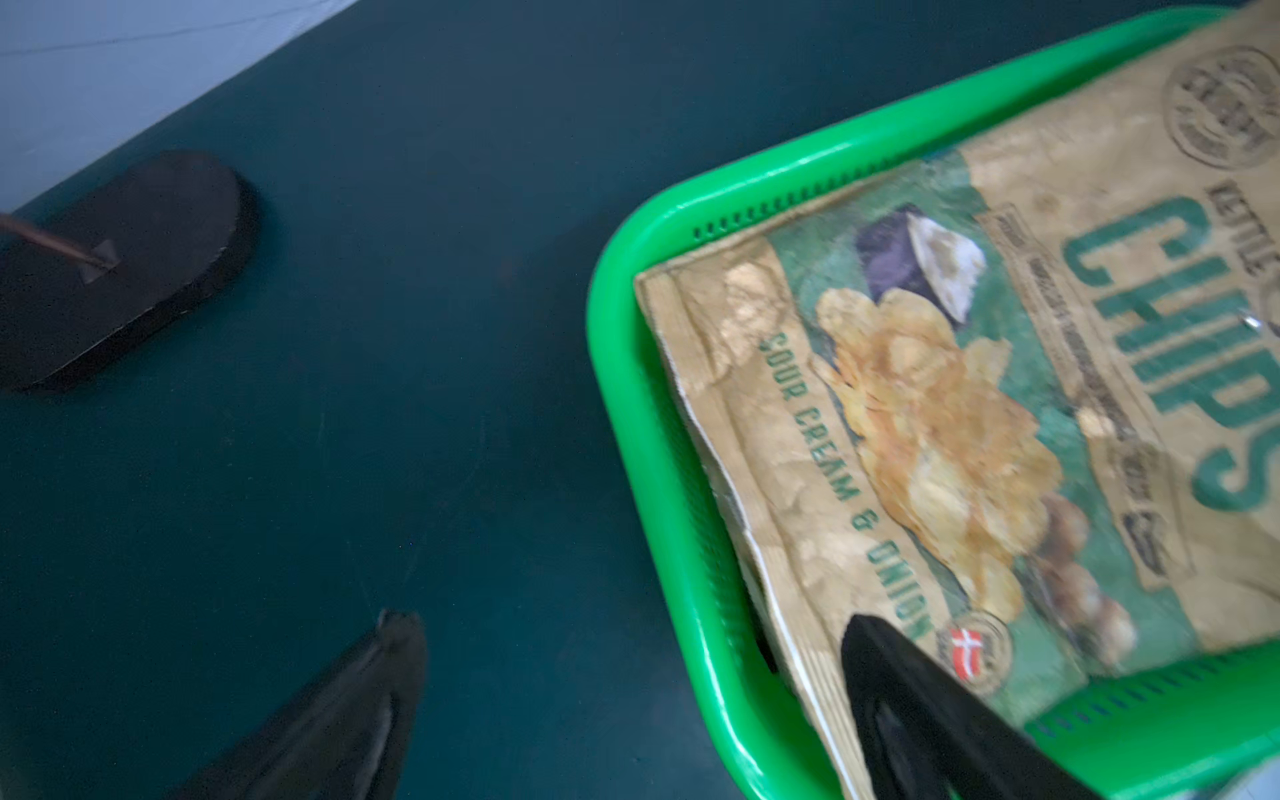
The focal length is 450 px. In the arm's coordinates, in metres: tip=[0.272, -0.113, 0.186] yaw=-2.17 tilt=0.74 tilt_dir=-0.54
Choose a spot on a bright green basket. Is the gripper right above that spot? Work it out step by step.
Bright green basket: at (1153, 735)
Going straight down, the gripper lands at: (651, 562)
Error right in the image ≈ 0.178 m
Error up in the image ≈ -0.046 m
Image right, in the arm's axes = (cos(yaw), sin(yaw)) = (cos(-2.17), sin(-2.17)) = (-0.564, -0.826)
Image up, in the arm's axes = (-sin(yaw), cos(yaw)) = (0.826, -0.564)
Move = error right × image right + error up × image up = 0.178 × (-0.564, -0.826) + (-0.046) × (0.826, -0.564) = (-0.138, -0.121) m
Goal = tip + move = (0.272, -0.113) + (-0.138, -0.121) = (0.134, -0.234) m
Distance to move = √((-0.138)² + (-0.121)²) = 0.184 m
Lined up (within 0.02 m)? 0.184 ≥ 0.02, so no
